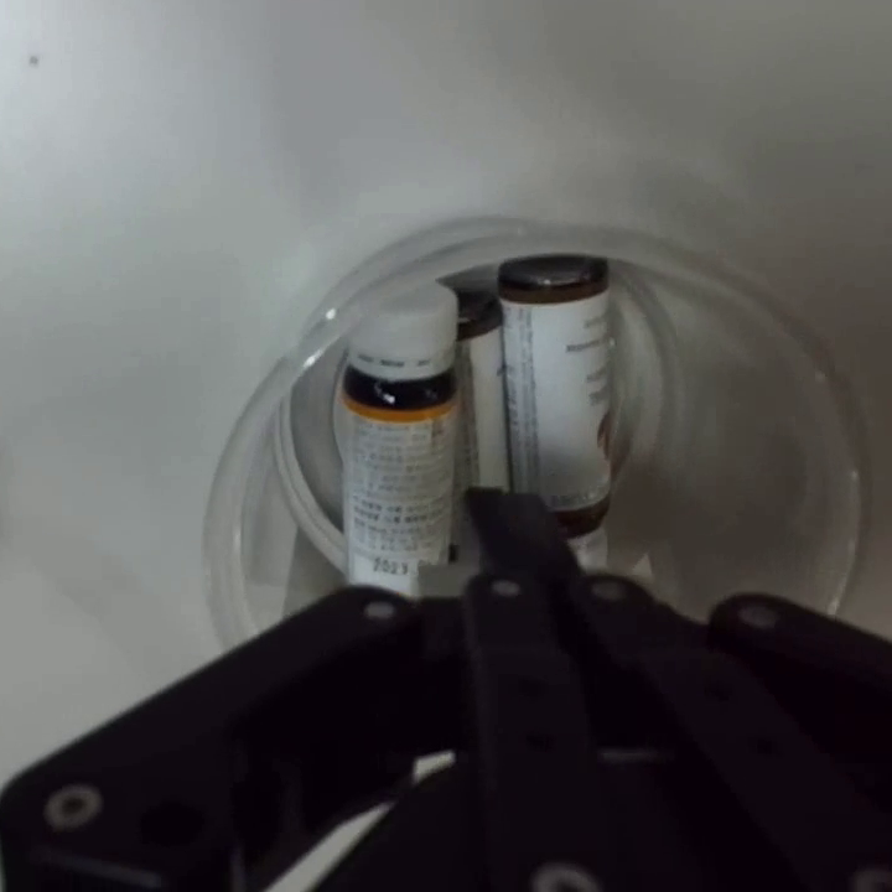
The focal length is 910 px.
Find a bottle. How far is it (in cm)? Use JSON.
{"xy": [402, 483], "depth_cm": 18.8}
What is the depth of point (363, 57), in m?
0.194
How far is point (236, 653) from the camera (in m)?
0.111
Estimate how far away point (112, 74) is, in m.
0.194
